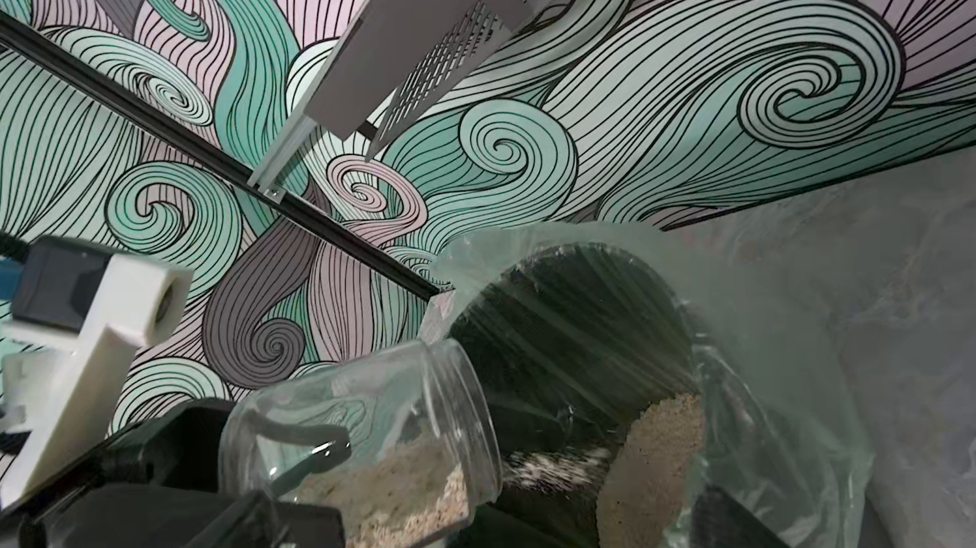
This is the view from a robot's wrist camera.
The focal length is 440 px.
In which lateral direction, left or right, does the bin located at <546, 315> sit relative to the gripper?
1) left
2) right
2
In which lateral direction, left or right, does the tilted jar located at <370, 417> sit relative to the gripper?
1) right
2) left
2
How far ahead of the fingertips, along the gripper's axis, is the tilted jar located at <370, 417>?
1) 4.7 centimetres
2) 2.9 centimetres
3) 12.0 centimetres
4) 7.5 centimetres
4
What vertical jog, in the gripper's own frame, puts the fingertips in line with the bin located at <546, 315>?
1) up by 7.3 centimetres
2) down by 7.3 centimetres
2
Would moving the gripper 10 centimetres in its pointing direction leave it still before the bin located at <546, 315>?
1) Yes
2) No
1
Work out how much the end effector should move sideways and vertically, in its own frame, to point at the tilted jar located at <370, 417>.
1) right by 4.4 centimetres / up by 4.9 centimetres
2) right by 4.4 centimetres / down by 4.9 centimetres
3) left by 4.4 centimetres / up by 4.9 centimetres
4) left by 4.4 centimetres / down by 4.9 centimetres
4
